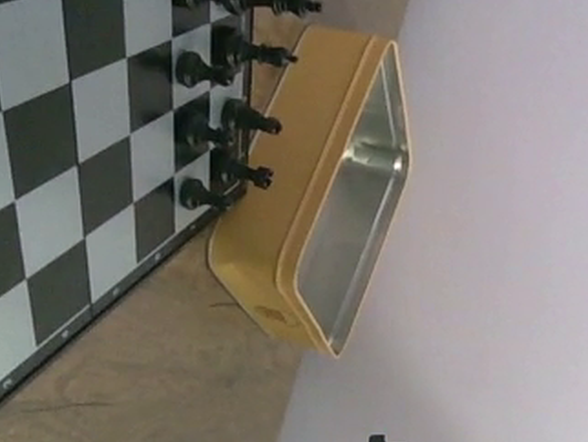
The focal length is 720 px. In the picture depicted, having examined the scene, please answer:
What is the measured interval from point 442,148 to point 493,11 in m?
0.149

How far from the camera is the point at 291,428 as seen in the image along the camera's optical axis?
28.47 inches

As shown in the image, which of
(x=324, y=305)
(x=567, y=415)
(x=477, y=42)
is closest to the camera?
(x=324, y=305)

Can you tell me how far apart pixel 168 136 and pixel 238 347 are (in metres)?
0.232

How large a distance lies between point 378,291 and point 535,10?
0.321 meters

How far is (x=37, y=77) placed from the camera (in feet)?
0.765

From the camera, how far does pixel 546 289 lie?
67.0cm

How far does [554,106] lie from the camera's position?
0.690m

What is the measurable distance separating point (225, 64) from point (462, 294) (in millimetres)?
428

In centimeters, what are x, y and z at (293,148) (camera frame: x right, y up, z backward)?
(0.0, 4.3, -42.9)

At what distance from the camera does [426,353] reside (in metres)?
0.694

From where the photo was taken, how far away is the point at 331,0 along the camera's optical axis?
50.1 centimetres

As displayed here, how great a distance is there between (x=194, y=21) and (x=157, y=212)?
8.6 centimetres

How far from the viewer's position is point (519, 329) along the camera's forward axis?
2.207 ft

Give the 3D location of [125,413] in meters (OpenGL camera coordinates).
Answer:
(-0.090, -0.103, -0.382)

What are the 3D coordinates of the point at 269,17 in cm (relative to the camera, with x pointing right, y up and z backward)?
(-1.4, 11.8, -41.7)

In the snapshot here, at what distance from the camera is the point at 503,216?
690 millimetres

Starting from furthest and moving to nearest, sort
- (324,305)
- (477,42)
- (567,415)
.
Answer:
(477,42) → (567,415) → (324,305)

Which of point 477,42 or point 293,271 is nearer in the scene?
point 293,271

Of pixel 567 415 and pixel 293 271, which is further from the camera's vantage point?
pixel 567 415

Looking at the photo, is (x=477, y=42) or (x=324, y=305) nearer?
(x=324, y=305)

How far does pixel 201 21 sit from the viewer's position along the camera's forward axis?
0.319 meters

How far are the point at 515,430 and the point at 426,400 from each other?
0.087 metres
